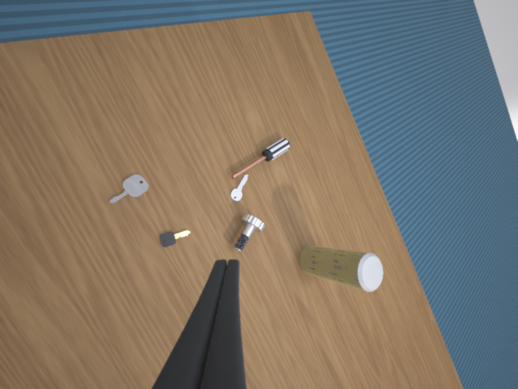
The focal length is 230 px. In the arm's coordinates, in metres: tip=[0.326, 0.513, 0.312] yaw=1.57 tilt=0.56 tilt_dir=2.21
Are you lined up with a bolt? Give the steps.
Bolt: pixel (248, 230)
Spot straight below the gripper: (169, 238)
Gap right in the picture: about 0.111 m
Gap up in the picture: about 0.008 m
Picture right, in the arm's axes = (cos(yaw), sin(yaw)) = (cos(1.57), sin(1.57)) = (0.001, 1.000)
Picture up, in the arm's axes = (-sin(yaw), cos(yaw)) = (-1.000, 0.001)
Move = gap right * picture right + gap up * picture up = 0.111 * (0.001, 1.000) + 0.008 * (-1.000, 0.001) = (-0.008, 0.111) m
Target = tip + move = (0.326, 0.513) + (-0.008, 0.111) = (0.318, 0.624) m
Distance to move = sqrt((-0.008)^2 + 0.111^2) = 0.111 m
Lined up (within 0.02 m)? 0.111 >= 0.02, so no
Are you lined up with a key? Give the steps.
Key: pixel (171, 237)
Spot straight below the gripper: (169, 238)
Gap right in the picture: about 0.002 m
Gap up in the picture: about 0.001 m
Picture right, in the arm's axes = (cos(yaw), sin(yaw)) = (cos(1.57), sin(1.57)) = (0.001, 1.000)
Picture up, in the arm's axes = (-sin(yaw), cos(yaw)) = (-1.000, 0.001)
Move = gap right * picture right + gap up * picture up = 0.002 * (0.001, 1.000) + 0.001 * (-1.000, 0.001) = (-0.001, 0.002) m
Target = tip + move = (0.326, 0.513) + (-0.001, 0.002) = (0.325, 0.515) m
Distance to move = sqrt((-0.001)^2 + 0.002^2) = 0.002 m
Lined up (within 0.02 m)? 0.002 < 0.02, so yes
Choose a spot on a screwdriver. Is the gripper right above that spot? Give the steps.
Screwdriver: pixel (266, 156)
Spot straight below the gripper: (169, 238)
Gap right in the picture: about 0.152 m
Gap up in the picture: about 0.133 m
Picture right, in the arm's axes = (cos(yaw), sin(yaw)) = (cos(1.57), sin(1.57)) = (0.001, 1.000)
Picture up, in the arm's axes = (-sin(yaw), cos(yaw)) = (-1.000, 0.001)
Move = gap right * picture right + gap up * picture up = 0.152 * (0.001, 1.000) + 0.133 * (-1.000, 0.001) = (-0.133, 0.152) m
Target = tip + move = (0.326, 0.513) + (-0.133, 0.152) = (0.193, 0.665) m
Distance to move = sqrt((-0.133)^2 + 0.152^2) = 0.202 m
Lined up (within 0.02 m)? 0.202 >= 0.02, so no
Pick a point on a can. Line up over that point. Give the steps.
Can: pixel (343, 267)
Spot straight below the gripper: (169, 238)
Gap right in the picture: about 0.226 m
Gap up in the picture: about -0.046 m
Picture right, in the arm's axes = (cos(yaw), sin(yaw)) = (cos(1.57), sin(1.57)) = (0.001, 1.000)
Picture up, in the arm's axes = (-sin(yaw), cos(yaw)) = (-1.000, 0.001)
Move = gap right * picture right + gap up * picture up = 0.226 * (0.001, 1.000) + (-0.046) * (-1.000, 0.001) = (0.046, 0.226) m
Target = tip + move = (0.326, 0.513) + (0.046, 0.226) = (0.372, 0.739) m
Distance to move = sqrt(0.046^2 + 0.226^2) = 0.231 m
Already lined up (within 0.02 m)? 0.231 >= 0.02, so no
